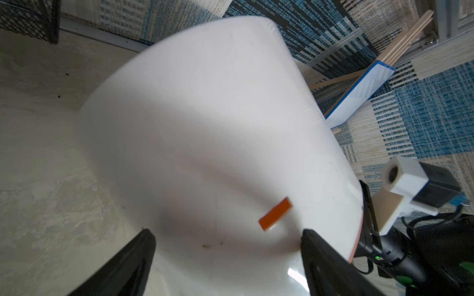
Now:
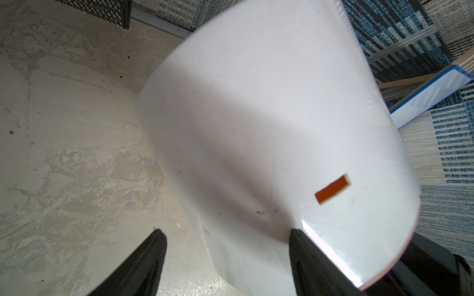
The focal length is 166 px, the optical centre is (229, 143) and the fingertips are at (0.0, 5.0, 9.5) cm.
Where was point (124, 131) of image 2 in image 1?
[68, 157]
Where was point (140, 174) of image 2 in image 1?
[92, 202]
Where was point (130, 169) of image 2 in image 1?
[80, 198]
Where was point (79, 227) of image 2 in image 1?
[14, 279]
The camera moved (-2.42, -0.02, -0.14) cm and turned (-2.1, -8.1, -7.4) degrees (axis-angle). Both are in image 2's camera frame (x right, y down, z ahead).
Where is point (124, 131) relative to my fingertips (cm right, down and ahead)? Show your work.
In image 1: (68, 157)
Lens distortion: small
With the camera's turn undone = (68, 157) rotated by (2.1, 8.1, 7.4) degrees = (108, 133)
Shift in x = 108 − 124 = -16 px
Pixels from centre = 108 − 229 = -121 px
Depth = (focal length × move right − pixels from centre × move ahead) ÷ shift = (166 × (-2.42) − (-121) × (-0.14)) ÷ (-16) = (-401.72 − 16.94) ÷ (-16) = -418.66 ÷ (-16) = 26.2 cm
Right of the camera = (x − centre x) × depth ÷ focal length = (124 − 229) × 26.2 ÷ 166 = -16.6 cm
Down from the camera = (y − centre y) × depth ÷ focal length = (131 − 143) × 26.2 ÷ 166 = -1.9 cm
From the fingertips = (right, down, depth) − fingertips = (-16.6, -1.9, 26.2) − (0.0, 5.0, 9.5) = (-16.6, -6.9, 16.7) cm
Between the fingers? no
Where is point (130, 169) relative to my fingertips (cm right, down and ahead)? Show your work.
In image 1: (80, 198)
Lens distortion: small
With the camera's turn undone = (80, 198) rotated by (2.1, 8.1, 7.4) degrees = (114, 170)
Shift in x = 114 − 130 = -16 px
Pixels from centre = 114 − 229 = -115 px
Depth = (focal length × move right − pixels from centre × move ahead) ÷ shift = (166 × (-2.42) − (-115) × (-0.14)) ÷ (-16) = (-401.72 − 16.1) ÷ (-16) = -417.82 ÷ (-16) = 26.1 cm
Right of the camera ≈ -15.4 cm
Down from the camera ≈ 3.8 cm
From the fingertips = (right, down, depth) − fingertips = (-15.4, 3.8, 26.1) − (0.0, 5.0, 9.5) = (-15.4, -1.2, 16.6) cm
Between the fingers? no
